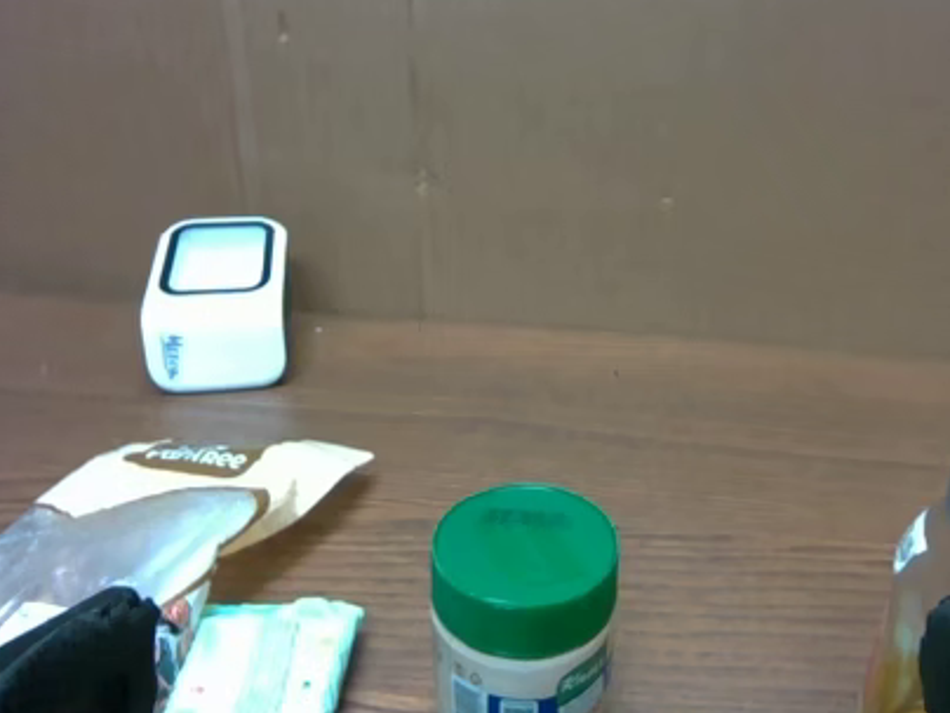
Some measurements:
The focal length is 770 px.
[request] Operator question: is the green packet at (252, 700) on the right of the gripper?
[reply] No.
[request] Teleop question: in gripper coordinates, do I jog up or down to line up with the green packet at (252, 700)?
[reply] Down.
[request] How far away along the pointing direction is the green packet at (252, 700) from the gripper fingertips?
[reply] Roughly 12.3 cm.
